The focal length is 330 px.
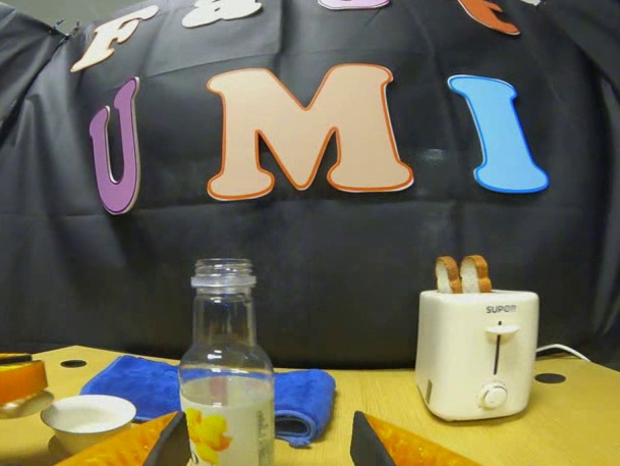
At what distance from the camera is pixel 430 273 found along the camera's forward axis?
55.6 centimetres

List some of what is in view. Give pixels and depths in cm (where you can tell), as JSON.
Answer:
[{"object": "toaster", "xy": [477, 351], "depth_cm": 30.1}, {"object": "water bottle", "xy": [227, 394]}, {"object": "open teacup", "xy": [89, 417], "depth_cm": 18.8}]

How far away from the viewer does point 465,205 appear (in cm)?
55.6

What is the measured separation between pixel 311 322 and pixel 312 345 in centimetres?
5.2

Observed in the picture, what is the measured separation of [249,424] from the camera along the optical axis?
0.166m

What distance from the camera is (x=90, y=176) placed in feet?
2.113

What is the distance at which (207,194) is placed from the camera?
2.060 feet

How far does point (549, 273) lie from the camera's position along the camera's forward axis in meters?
0.507

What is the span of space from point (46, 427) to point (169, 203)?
21.09 inches

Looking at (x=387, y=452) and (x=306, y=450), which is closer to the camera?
(x=387, y=452)

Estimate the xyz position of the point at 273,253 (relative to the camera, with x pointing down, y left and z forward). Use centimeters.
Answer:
(4.3, 6.8, 59.9)

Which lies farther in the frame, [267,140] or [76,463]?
[267,140]

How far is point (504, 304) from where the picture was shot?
0.300 meters

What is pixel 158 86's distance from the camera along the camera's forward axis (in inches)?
26.98

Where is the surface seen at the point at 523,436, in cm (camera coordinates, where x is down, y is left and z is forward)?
(23.8, -25.0, 23.3)

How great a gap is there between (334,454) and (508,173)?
607mm

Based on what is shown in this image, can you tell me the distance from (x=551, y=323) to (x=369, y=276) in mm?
403

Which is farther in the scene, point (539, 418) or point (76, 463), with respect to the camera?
point (539, 418)
